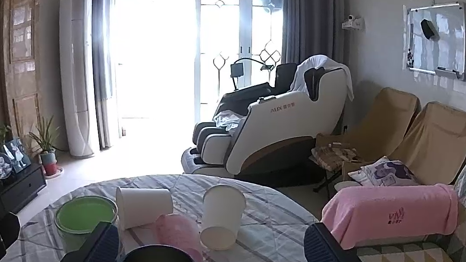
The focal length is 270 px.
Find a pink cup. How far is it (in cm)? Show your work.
Position in the image: (178, 233)
Edges: (156, 219), (202, 246)
Apparent span = sqrt((202 - 156)^2 + (246 - 219)^2) = 53 px
Physical span: about 7.4 cm
Depth = focal length * physical span / apparent span = 270 * 7.4 / 53 = 37.7 cm
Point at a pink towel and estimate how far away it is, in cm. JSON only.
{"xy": [395, 213], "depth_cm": 77.8}
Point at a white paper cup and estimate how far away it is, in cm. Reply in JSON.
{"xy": [143, 207], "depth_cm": 42.8}
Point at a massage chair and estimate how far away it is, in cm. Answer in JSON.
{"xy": [270, 127], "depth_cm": 182.6}
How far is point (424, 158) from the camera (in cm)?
112.9
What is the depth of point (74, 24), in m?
2.188
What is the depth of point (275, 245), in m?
0.395
